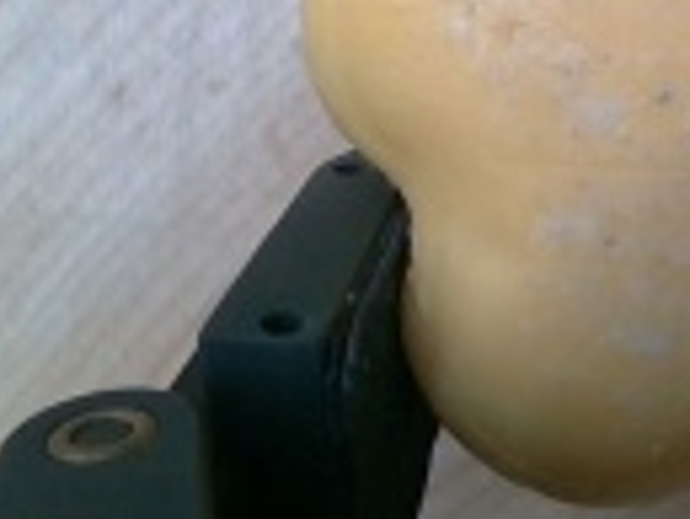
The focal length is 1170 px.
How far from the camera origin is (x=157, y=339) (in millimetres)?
139

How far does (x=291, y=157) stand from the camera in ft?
0.426

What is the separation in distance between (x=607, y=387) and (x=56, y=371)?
3.65 inches

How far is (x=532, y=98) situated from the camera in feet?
0.201

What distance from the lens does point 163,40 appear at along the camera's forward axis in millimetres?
131

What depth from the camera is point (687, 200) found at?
59 millimetres

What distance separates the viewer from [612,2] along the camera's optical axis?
5.9 centimetres

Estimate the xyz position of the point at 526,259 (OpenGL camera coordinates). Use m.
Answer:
(0.010, 0.000, -0.063)

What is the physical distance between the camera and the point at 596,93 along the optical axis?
60mm

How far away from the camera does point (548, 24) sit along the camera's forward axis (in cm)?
6.0

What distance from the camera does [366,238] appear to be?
77 mm

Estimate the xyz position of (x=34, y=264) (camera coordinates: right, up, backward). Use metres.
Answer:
(-0.033, 0.000, -0.142)

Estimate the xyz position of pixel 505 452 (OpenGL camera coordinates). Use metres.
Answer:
(0.009, -0.011, -0.068)

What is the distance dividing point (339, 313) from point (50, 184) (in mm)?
78
